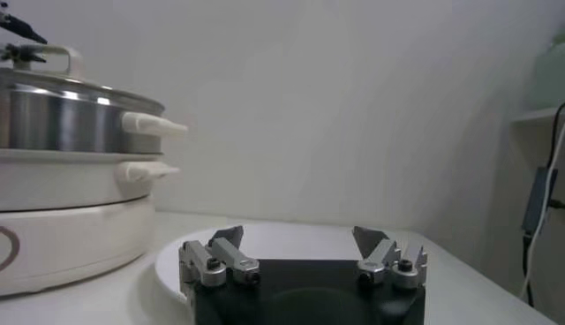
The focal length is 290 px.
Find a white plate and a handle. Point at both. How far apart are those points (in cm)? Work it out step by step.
White plate: at (274, 239), depth ≈ 50.2 cm
Handle: at (139, 123), depth ≈ 34.1 cm
Gap across the image ≈ 23.2 cm
Depth gap = 50.2 - 34.1 = 16.1 cm
Straight-line distance = √(gap across the image² + depth gap²) = √(23.2² + 16.1²) = 28.2 cm
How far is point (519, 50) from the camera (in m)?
0.68
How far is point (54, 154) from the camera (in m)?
0.28
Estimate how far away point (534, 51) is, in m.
0.68
